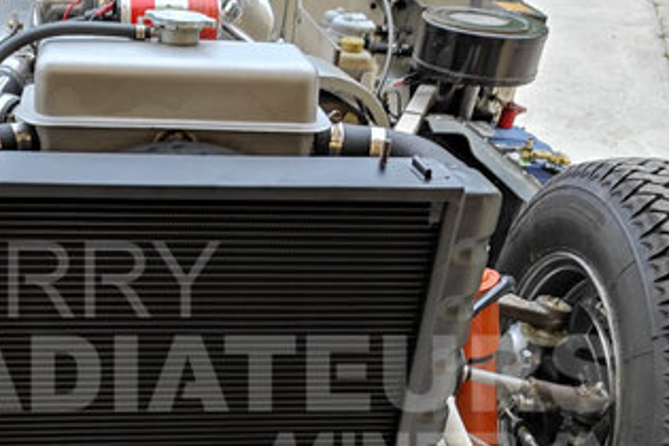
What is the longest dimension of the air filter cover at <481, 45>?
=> Measured along its longest side, the air filter cover at <481, 45> is about 0.22 m.
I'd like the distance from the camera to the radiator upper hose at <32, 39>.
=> The camera is separated from the radiator upper hose at <32, 39> by 1.33 m.
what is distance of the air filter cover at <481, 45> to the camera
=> In this image, the depth of the air filter cover at <481, 45> is roughly 2.11 m.
